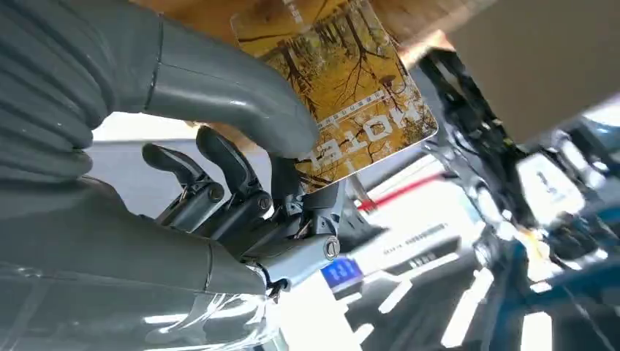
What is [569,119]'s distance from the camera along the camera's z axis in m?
0.24

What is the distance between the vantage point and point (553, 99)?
9.79 inches

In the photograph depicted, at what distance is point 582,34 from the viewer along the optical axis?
0.24 metres

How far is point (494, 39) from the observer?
11.13 inches

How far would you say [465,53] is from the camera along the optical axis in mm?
305

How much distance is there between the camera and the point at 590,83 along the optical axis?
0.23m

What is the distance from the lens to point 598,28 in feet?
0.76
